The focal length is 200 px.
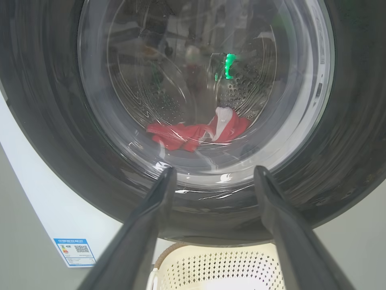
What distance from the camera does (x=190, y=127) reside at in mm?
394

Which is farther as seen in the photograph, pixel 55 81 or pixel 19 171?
pixel 19 171

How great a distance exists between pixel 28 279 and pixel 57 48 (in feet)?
1.846

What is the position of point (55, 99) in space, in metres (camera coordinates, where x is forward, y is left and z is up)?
(0.280, 0.183, 0.060)

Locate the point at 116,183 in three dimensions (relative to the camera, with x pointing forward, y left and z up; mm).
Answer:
(330, 124, -64)

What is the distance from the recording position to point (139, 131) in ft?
1.235

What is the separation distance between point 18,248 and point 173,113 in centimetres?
59.5

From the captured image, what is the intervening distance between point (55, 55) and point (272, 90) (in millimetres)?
312

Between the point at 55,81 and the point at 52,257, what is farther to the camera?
the point at 52,257

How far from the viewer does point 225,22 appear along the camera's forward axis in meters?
0.291

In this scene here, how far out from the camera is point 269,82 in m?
0.322

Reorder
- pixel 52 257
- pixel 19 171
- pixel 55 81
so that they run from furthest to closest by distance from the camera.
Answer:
pixel 52 257, pixel 19 171, pixel 55 81

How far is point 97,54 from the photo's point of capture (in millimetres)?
296

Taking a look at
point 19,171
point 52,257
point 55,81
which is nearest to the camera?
point 55,81

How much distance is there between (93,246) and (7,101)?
34.9 centimetres

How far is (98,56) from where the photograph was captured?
300 millimetres

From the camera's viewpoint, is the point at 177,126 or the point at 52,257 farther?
the point at 52,257

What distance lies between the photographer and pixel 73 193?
0.372 metres

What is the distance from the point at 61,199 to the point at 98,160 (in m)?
0.132

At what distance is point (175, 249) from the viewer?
404 mm

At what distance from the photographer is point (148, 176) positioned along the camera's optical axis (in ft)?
1.157

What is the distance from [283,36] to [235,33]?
0.071 meters

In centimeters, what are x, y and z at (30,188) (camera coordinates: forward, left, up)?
(36.5, 28.6, -7.6)
